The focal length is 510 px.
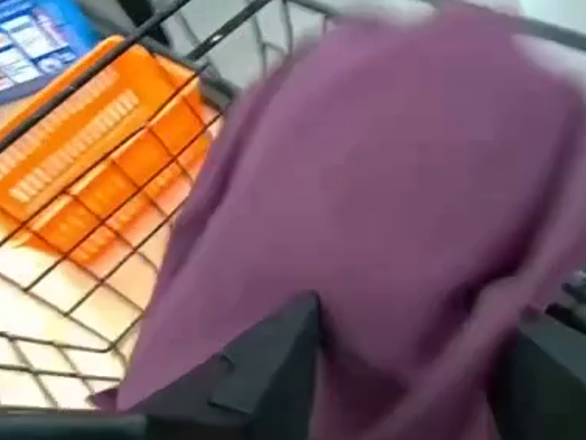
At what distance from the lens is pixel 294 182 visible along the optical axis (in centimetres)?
11.2

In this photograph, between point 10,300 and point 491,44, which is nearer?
point 491,44

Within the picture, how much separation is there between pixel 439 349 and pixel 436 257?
1.6 cm

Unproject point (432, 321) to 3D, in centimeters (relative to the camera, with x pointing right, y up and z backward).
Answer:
(2.5, -1.8, -8.9)

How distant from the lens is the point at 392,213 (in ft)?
0.319

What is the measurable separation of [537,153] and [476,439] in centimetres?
5.5

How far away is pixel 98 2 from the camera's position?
587 millimetres

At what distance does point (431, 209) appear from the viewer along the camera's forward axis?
0.094 meters

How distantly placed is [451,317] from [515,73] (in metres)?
0.050

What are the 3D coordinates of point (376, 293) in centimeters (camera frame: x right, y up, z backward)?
(1.6, -1.4, -9.3)

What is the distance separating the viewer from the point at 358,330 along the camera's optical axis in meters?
0.095

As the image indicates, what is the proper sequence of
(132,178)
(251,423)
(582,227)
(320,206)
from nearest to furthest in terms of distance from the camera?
(251,423), (582,227), (320,206), (132,178)

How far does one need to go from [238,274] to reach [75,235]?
0.250 meters

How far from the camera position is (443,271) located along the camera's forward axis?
3.51 inches

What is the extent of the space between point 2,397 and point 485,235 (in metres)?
0.328

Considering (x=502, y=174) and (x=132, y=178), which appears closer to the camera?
(x=502, y=174)

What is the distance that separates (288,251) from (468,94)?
49 millimetres

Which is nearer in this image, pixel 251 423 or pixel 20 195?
pixel 251 423

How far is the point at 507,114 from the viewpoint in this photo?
0.309ft

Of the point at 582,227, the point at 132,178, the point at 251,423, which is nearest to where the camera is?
the point at 251,423

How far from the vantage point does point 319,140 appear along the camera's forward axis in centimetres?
11.2

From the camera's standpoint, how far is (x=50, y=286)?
357 mm

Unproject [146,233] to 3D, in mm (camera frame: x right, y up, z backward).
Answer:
(-97, -9, -351)
